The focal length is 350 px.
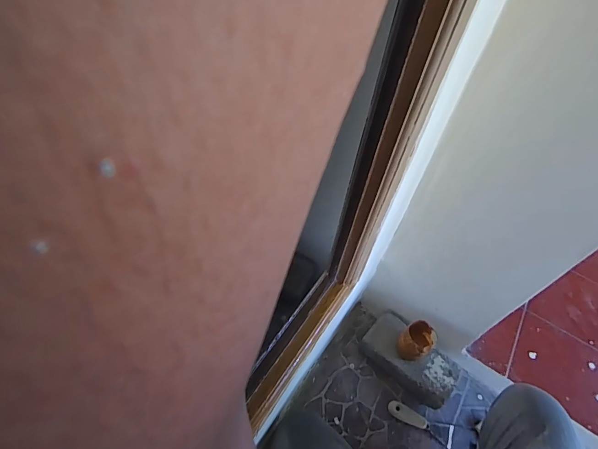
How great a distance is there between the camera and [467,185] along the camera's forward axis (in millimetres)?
533

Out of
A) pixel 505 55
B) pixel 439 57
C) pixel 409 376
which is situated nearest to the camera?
pixel 439 57

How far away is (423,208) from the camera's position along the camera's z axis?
591 mm

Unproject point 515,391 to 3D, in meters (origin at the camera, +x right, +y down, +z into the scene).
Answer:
(0.395, 0.304, 0.646)

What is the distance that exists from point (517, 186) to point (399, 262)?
0.925ft

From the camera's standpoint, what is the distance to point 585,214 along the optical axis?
0.47 meters

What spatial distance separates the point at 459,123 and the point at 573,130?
0.409ft

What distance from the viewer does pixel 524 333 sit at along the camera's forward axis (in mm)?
839

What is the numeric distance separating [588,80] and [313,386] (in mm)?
707

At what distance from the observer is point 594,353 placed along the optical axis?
0.83 metres

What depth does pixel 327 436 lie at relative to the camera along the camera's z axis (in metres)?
0.60

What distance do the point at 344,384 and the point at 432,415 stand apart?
0.644ft

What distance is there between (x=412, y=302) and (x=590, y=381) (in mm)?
434

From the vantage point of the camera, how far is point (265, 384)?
475mm

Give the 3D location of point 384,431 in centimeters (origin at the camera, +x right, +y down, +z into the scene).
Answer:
(17.9, 43.4, 74.2)

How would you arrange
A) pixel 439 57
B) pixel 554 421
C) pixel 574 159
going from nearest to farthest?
pixel 439 57 < pixel 574 159 < pixel 554 421

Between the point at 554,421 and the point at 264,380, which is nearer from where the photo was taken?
the point at 264,380

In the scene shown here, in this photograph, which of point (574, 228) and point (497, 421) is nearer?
point (574, 228)

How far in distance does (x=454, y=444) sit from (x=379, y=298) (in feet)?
1.09

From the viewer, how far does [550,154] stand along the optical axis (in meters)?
0.45

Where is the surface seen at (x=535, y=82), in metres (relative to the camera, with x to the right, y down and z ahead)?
(0.268, -0.160, 0.401)

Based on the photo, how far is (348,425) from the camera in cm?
74.1

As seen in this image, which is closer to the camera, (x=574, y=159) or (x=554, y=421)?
(x=574, y=159)
